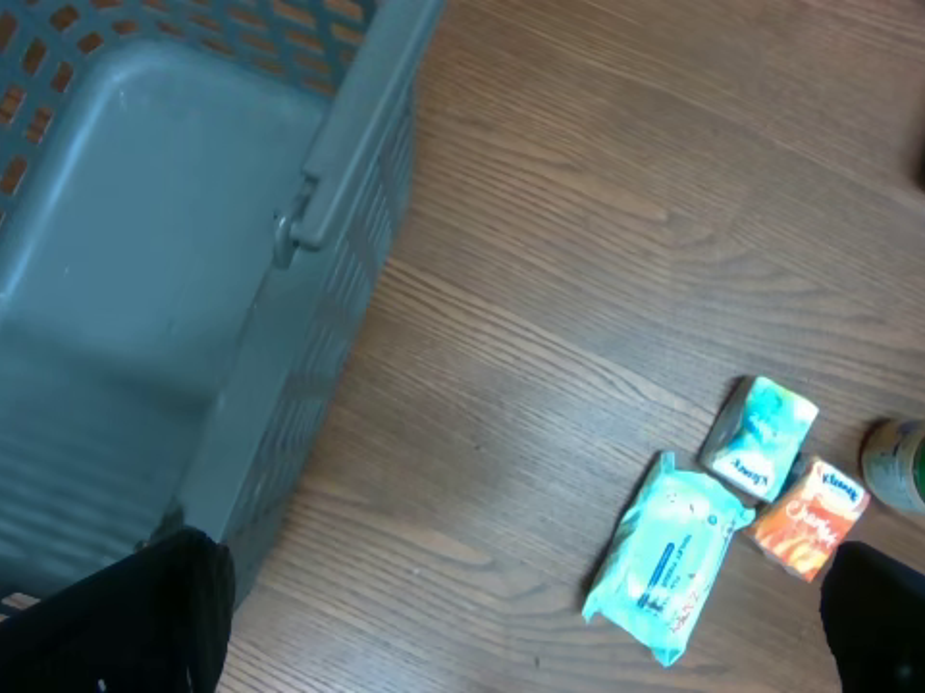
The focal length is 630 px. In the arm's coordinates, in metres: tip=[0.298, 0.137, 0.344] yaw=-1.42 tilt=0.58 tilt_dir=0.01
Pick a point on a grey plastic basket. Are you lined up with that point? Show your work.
Grey plastic basket: pixel (116, 289)
Where the gripper would land: (477, 454)
Error right in the picture ≈ -0.241 m
Error up in the picture ≈ 0.109 m
Picture right, in the arm's axes = (cos(yaw), sin(yaw)) = (cos(-1.42), sin(-1.42)) = (0.150, -0.989)
Picture up, in the arm's axes = (-sin(yaw), cos(yaw)) = (0.989, 0.150)
Move = error right × picture right + error up × picture up = -0.241 × (0.150, -0.989) + 0.109 × (0.989, 0.150) = (0.072, 0.255) m
Goal = tip + move = (0.298, 0.137) + (0.072, 0.255) = (0.370, 0.392) m
Distance to move = √(0.072² + 0.255²) = 0.265 m
Lined up (within 0.02 m)? 0.265 ≥ 0.02, so no
